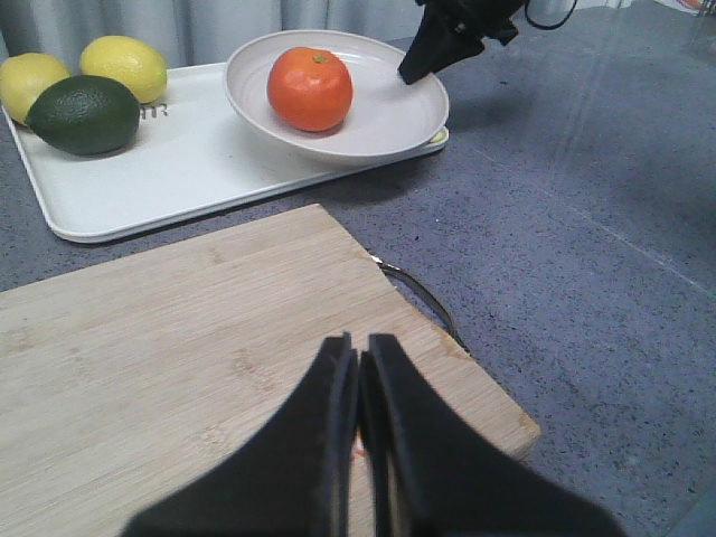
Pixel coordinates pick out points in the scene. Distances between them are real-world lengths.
* **spatial distance pixel 460,121 to pixel 534,210:** 180 mm.
* **spatial distance pixel 597,86 to pixel 299,24:** 410 mm.
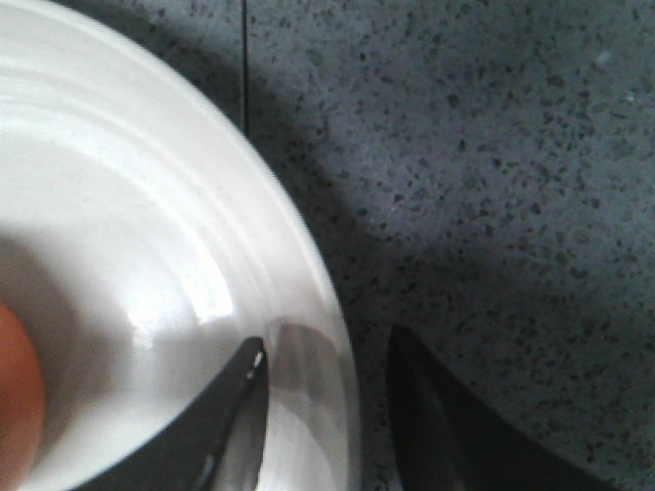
* **spatial distance pixel 179,387 to pixel 79,363:** 28 mm.
* **spatial distance pixel 453,92 to pixel 50,152:** 107 mm.
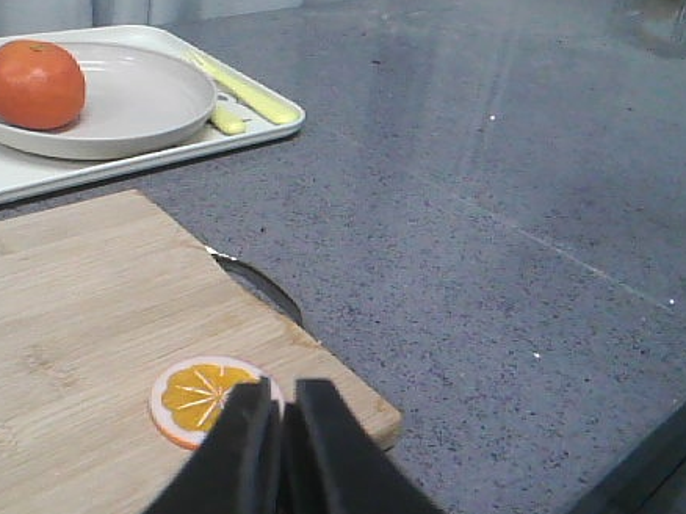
* **spatial distance pixel 491,320 to pixel 548,414:** 74 mm.
* **spatial distance pixel 75,276 to pixel 602,163:** 455 mm.
